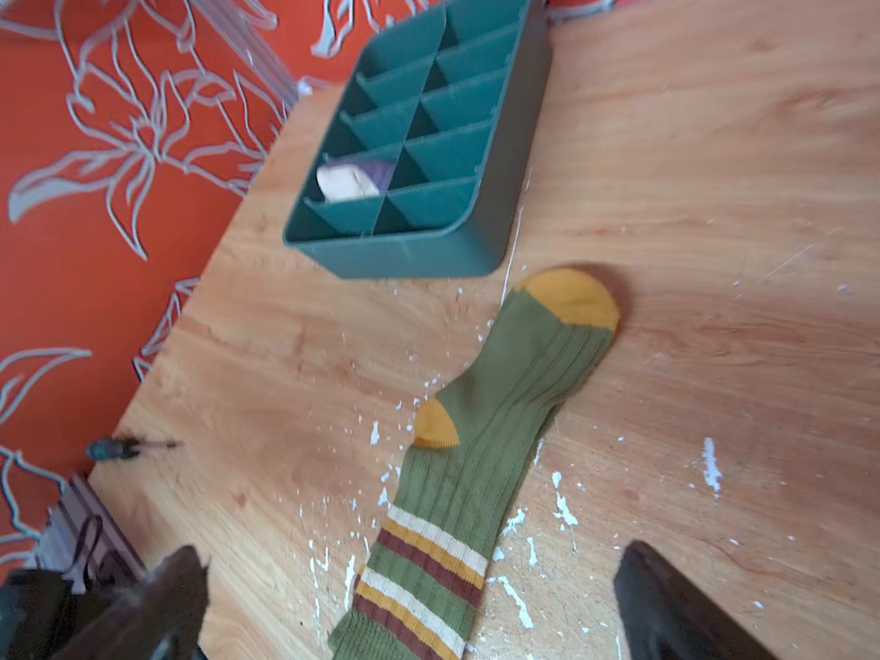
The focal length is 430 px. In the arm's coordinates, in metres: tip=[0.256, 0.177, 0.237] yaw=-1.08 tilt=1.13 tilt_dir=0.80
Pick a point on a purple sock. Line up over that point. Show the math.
Purple sock: at (353, 177)
Going straight down, the gripper lands at: (613, 593)
Offset right in the picture ≈ -0.155 m
Offset up in the picture ≈ 0.353 m
Picture right, in the arm's axes = (cos(yaw), sin(yaw)) = (cos(-1.08), sin(-1.08)) = (0.471, -0.882)
Picture up, in the arm's axes = (-sin(yaw), cos(yaw)) = (0.882, 0.471)
Move = offset right · picture right + offset up · picture up = -0.155 · (0.471, -0.882) + 0.353 · (0.882, 0.471) = (0.238, 0.303) m
New position = tip + move = (0.256, 0.177) + (0.238, 0.303) = (0.494, 0.480) m
Length of the move = √(0.238² + 0.303²) = 0.385 m
Lined up to begin with (within 0.02 m)? 0.385 ≥ 0.02, so no
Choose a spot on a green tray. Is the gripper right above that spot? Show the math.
Green tray: at (412, 254)
Going straight down, the gripper lands at: (613, 593)
Offset right in the picture ≈ -0.100 m
Offset up in the picture ≈ 0.248 m
Picture right, in the arm's axes = (cos(yaw), sin(yaw)) = (cos(-1.08), sin(-1.08)) = (0.471, -0.882)
Picture up, in the arm's axes = (-sin(yaw), cos(yaw)) = (0.882, 0.471)
Move = offset right · picture right + offset up · picture up = -0.100 · (0.471, -0.882) + 0.248 · (0.882, 0.471) = (0.172, 0.205) m
New position = tip + move = (0.256, 0.177) + (0.172, 0.205) = (0.428, 0.382) m
Length of the move = √(0.172² + 0.205²) = 0.268 m
Lined up (within 0.02 m)? 0.268 ≥ 0.02, so no
